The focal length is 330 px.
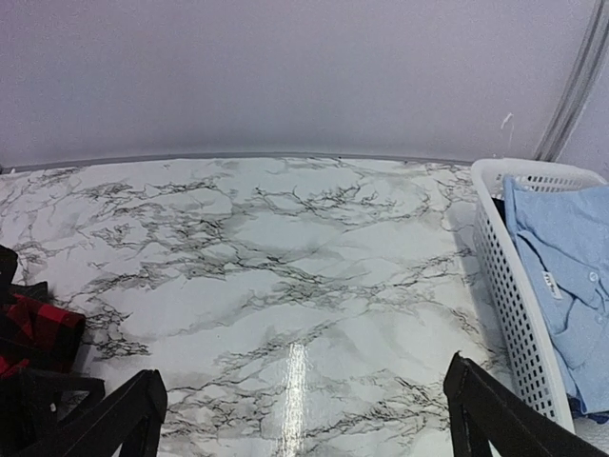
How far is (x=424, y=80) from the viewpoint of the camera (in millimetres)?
420

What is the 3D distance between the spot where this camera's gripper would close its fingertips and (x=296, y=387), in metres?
0.221

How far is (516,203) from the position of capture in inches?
12.69

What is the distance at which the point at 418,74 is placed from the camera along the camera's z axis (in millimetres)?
416

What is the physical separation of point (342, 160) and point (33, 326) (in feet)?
1.570

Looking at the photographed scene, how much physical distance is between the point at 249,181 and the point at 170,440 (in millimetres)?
354

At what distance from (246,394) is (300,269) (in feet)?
0.502

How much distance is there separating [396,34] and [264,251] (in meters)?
0.335

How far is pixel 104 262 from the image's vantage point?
0.384m

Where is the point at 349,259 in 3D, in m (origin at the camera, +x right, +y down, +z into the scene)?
(0.063, 0.039, 0.384)

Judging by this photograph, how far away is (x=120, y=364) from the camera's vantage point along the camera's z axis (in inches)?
11.71

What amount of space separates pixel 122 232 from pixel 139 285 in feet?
0.321

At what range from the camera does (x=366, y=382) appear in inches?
11.40

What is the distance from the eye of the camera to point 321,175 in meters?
0.480

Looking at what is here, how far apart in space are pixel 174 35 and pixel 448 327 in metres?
0.509

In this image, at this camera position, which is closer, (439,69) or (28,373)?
(28,373)

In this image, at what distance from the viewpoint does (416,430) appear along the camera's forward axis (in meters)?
0.253

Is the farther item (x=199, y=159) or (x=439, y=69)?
(x=199, y=159)

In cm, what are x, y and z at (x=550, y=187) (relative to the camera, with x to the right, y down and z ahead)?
(33.0, -5.1, 33.6)

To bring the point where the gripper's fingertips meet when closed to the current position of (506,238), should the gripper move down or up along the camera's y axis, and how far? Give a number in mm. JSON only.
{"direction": "up", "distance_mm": 40}

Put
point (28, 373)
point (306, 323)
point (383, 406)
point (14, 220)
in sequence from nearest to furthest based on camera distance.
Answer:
point (28, 373) < point (383, 406) < point (306, 323) < point (14, 220)

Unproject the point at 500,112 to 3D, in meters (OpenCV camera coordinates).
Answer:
(0.332, -0.185, 0.443)

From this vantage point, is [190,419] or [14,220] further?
[14,220]

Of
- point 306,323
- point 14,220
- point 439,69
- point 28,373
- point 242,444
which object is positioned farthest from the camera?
point 14,220

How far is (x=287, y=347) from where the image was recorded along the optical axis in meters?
0.315

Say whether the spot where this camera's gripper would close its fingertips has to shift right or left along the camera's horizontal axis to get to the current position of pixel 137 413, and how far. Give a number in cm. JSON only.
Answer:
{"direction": "left", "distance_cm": 4.6}

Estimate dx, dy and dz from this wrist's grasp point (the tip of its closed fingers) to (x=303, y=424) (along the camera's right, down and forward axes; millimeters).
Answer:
(5, 130, 171)
